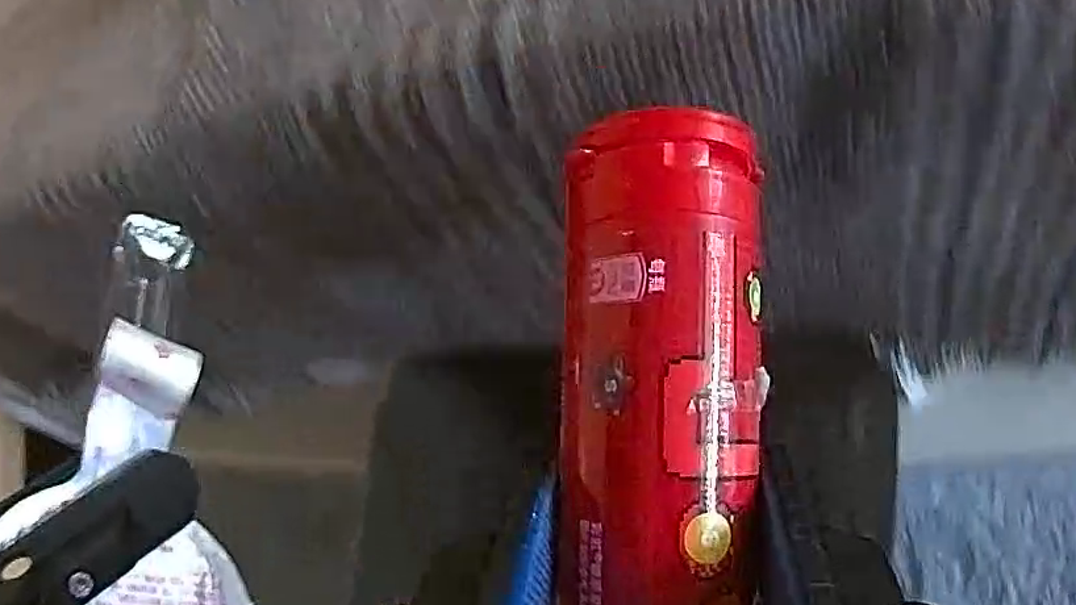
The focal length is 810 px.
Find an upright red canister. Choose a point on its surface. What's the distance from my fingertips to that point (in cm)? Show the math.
Where the fingertips would meet: at (653, 504), depth ≈ 12.9 cm
Upright red canister: at (662, 416), depth ≈ 9.7 cm
Ahead = object depth - fingertip depth = 9.7 - 12.9 = -3.2 cm
Right of the fingertips ≈ 0.1 cm
Down from the fingertips ≈ -2.0 cm
Total distance = √(ahead² + right² + down²) = √((-3.2)² + 0.1² + (-2.0)²) = 3.8 cm
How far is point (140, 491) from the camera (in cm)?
13.2
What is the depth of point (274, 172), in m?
0.152
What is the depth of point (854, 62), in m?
0.116
